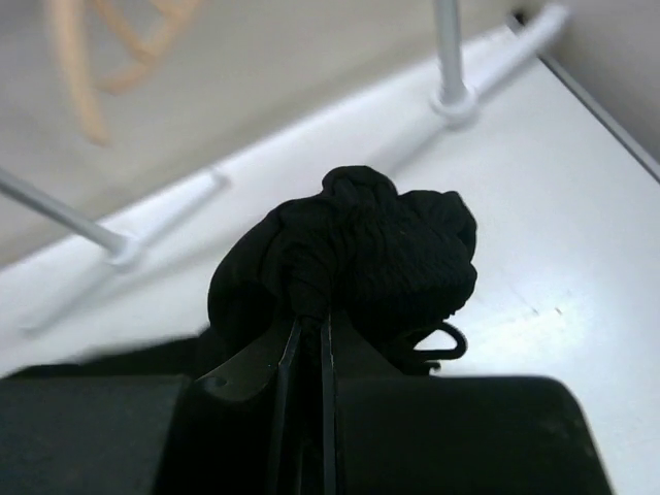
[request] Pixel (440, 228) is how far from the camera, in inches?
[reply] 6.2 in
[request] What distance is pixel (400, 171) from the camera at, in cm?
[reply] 53.0 cm
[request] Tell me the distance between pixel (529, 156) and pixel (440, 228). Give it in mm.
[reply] 398 mm
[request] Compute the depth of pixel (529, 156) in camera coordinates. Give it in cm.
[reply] 48.6 cm
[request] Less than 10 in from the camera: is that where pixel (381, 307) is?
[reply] yes
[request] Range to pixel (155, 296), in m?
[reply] 0.558 m
